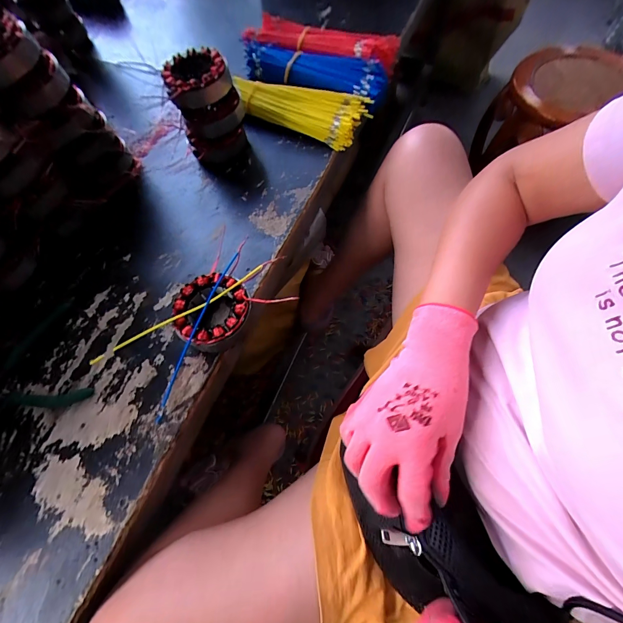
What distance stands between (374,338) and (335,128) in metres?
0.593

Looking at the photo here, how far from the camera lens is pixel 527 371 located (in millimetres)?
243

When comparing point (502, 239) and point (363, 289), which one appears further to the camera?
point (363, 289)

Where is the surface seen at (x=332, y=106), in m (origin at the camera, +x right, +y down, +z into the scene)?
(0.032, -0.311, 0.499)

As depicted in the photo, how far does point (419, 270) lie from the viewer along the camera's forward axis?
1.686 ft

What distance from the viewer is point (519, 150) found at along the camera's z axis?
321mm

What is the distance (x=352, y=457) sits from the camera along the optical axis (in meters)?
0.260

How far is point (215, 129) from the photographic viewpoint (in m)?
0.474

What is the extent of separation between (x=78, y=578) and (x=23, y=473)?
123 mm

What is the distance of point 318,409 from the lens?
0.874 meters

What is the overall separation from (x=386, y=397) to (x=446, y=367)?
52mm

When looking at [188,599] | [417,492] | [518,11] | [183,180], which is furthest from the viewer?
[518,11]

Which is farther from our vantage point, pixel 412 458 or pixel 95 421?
pixel 95 421

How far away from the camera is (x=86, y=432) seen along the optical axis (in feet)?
1.156

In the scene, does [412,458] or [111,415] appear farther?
[111,415]

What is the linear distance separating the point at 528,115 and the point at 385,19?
472mm

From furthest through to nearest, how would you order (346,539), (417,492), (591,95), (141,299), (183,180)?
(591,95), (183,180), (141,299), (346,539), (417,492)

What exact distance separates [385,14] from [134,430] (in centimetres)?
73.4

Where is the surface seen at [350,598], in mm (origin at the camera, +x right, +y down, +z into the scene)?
(37, 270, 311)

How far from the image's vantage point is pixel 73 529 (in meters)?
0.313

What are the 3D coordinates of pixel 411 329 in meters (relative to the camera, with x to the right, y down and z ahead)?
(0.088, 0.016, 0.289)

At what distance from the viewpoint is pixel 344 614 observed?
30.9cm

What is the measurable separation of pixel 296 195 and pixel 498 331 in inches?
12.50
